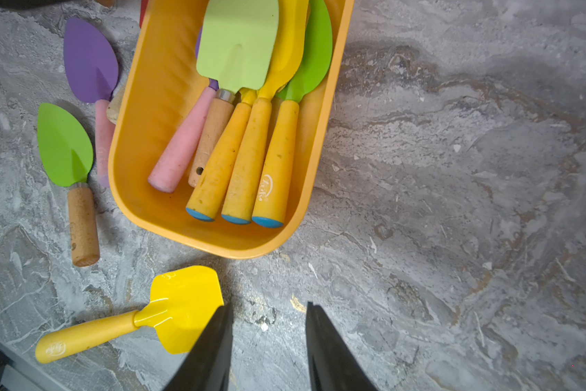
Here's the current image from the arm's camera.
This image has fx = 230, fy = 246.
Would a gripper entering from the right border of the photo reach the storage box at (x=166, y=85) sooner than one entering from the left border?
No.
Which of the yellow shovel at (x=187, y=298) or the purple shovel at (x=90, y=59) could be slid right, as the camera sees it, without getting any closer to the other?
The yellow shovel.
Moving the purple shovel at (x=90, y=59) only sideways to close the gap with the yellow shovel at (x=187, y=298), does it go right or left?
Right.
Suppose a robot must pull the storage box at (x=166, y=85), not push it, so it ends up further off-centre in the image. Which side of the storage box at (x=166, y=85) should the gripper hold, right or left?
Left.
